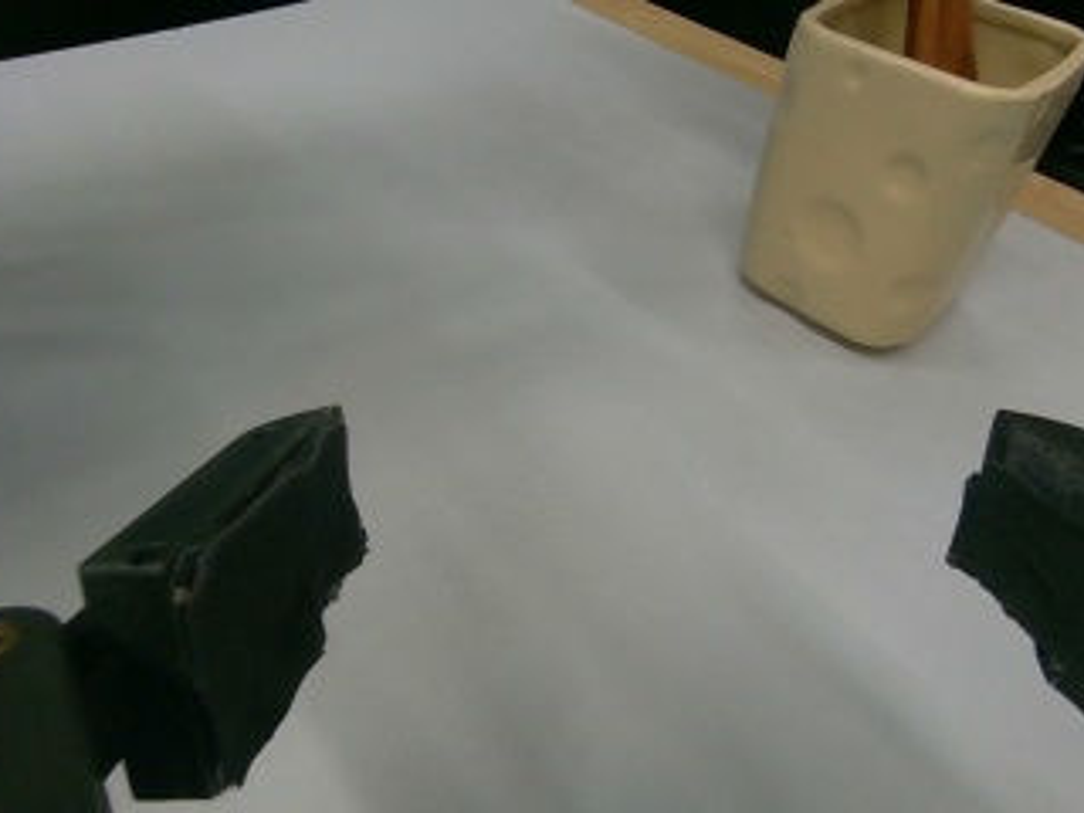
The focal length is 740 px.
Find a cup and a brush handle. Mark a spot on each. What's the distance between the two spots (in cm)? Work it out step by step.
Cup: pixel (909, 160), depth ≈ 23.7 cm
Brush handle: pixel (940, 35), depth ≈ 27.8 cm
Difference in the image plane ≈ 6.8 cm
Depth difference = 27.8 - 23.7 = 4.1 cm
Distance = √(difference in the image plane² + depth difference²) = √(6.8² + 4.1²) = 7.9 cm
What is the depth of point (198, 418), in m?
0.255
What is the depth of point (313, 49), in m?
0.461
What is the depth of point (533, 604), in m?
0.215
